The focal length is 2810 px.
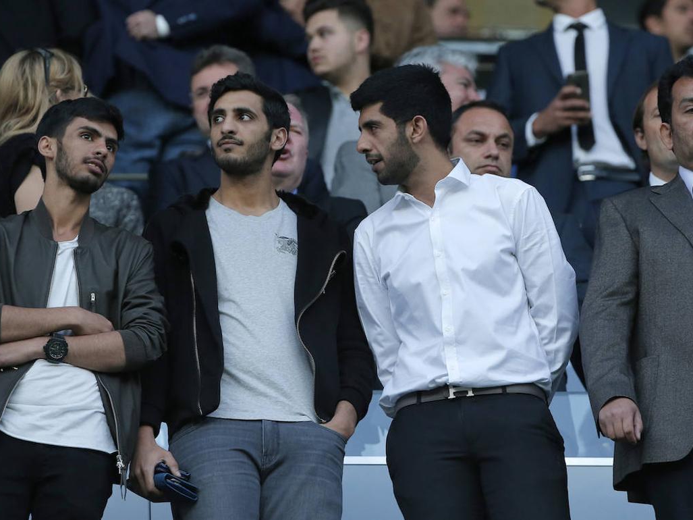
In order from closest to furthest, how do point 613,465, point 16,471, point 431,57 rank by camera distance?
point 16,471 → point 613,465 → point 431,57

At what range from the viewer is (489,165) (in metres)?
11.1

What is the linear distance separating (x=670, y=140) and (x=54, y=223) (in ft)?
5.96

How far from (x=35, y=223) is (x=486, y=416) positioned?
1494 millimetres

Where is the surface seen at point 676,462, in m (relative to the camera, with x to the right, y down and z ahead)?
(0.87, 0.53, 7.37)

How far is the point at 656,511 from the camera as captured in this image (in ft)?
24.4

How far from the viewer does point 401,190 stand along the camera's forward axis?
8.54 metres

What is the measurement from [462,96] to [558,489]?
6.02 m

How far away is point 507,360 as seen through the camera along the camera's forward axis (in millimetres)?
7709

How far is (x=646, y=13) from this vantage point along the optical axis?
17.9 meters

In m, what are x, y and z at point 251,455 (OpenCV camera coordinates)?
(-0.26, 0.54, 7.73)

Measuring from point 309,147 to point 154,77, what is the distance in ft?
4.03

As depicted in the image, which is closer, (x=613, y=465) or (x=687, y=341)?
(x=687, y=341)

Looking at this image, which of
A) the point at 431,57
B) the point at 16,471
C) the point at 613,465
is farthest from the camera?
the point at 431,57

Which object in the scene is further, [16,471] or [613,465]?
[613,465]

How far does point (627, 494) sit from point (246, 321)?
1201 mm

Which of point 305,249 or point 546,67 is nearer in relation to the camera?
point 305,249

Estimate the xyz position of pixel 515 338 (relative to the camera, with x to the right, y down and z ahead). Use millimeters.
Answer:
(470, 219, 7811)

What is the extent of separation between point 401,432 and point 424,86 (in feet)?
4.20

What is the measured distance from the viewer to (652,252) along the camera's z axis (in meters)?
7.73

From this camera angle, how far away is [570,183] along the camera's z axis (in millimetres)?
13238

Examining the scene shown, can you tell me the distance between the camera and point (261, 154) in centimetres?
863

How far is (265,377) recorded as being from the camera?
26.2 ft
